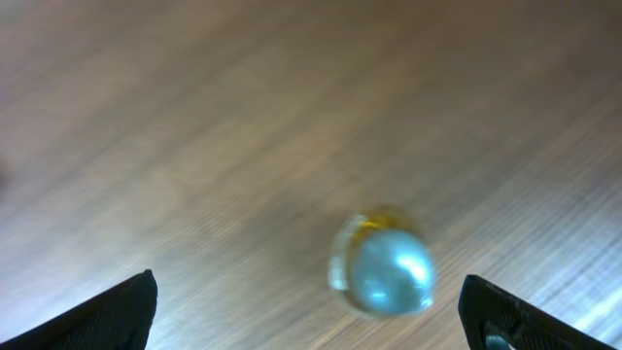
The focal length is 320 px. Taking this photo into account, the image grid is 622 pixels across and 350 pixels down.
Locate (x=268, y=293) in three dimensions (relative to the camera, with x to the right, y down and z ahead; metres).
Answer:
(-0.035, 0.105, 0.278)

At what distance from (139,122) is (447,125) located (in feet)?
1.028

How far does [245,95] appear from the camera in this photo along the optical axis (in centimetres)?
32.7

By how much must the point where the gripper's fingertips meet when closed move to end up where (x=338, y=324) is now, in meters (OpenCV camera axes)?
(0.026, 0.092, 0.171)

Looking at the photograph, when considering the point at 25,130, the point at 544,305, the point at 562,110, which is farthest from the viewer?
the point at 25,130

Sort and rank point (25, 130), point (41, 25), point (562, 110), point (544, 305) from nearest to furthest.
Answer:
point (544, 305)
point (562, 110)
point (25, 130)
point (41, 25)

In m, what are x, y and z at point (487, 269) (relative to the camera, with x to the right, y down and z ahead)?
(0.151, 0.080, 0.262)

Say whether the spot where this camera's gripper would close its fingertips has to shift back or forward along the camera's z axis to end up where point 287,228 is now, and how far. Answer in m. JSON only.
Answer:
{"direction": "forward", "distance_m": 0.195}

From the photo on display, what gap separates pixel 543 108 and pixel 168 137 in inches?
14.40

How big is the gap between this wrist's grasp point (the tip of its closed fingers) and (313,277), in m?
0.191

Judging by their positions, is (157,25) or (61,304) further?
(157,25)

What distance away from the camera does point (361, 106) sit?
310 millimetres

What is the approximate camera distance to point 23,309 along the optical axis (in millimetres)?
300

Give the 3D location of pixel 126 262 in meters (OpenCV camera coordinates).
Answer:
(-0.173, 0.084, 0.300)

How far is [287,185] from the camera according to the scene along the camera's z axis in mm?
300

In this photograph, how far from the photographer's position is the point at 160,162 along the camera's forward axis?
0.320 m

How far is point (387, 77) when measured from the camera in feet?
1.031

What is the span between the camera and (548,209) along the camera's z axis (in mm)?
268

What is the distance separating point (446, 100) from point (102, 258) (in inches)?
14.40

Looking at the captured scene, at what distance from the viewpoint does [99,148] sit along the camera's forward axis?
1.090 feet

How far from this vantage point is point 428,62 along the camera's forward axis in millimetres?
313

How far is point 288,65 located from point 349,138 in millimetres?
103

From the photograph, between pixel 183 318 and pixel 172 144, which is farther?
pixel 172 144

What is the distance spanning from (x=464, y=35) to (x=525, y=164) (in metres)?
0.141

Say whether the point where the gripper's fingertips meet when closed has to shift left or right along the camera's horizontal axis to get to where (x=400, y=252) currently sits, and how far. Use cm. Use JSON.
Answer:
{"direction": "right", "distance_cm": 8.1}

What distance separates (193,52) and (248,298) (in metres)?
0.264

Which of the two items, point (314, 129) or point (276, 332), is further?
point (314, 129)
